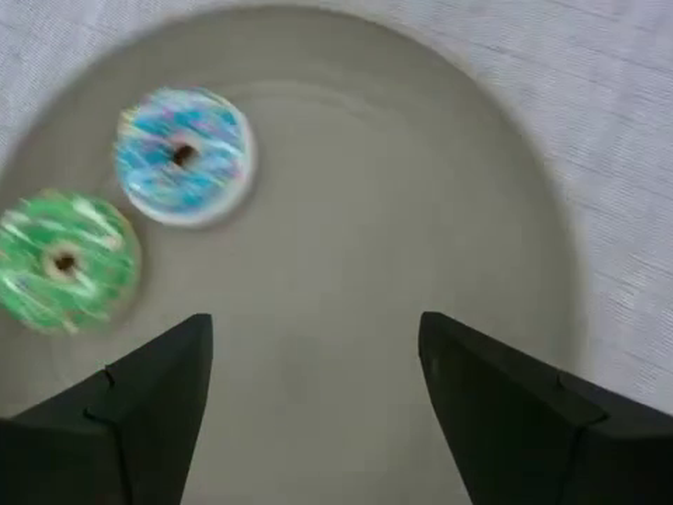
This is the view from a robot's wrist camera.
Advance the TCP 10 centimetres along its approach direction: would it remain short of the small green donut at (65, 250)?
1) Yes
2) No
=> 2)
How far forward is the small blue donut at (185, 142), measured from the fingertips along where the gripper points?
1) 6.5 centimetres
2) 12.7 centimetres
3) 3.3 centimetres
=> 1)
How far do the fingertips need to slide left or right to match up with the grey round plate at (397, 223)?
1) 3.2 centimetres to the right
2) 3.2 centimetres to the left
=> 1)
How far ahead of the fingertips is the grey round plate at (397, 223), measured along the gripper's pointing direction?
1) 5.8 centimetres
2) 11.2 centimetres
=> 1)
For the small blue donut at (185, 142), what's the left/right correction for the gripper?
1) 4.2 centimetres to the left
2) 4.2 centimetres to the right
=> 1)
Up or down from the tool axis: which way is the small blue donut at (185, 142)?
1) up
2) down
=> 1)
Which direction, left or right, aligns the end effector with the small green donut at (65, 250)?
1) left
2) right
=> 1)
